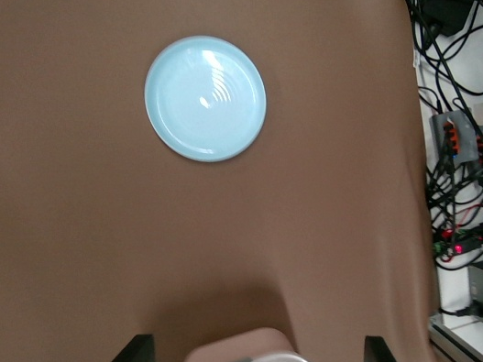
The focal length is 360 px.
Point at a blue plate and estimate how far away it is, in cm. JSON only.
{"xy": [203, 89], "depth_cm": 56.1}
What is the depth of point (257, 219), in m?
0.62
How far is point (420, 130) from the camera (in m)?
0.65
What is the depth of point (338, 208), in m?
0.65
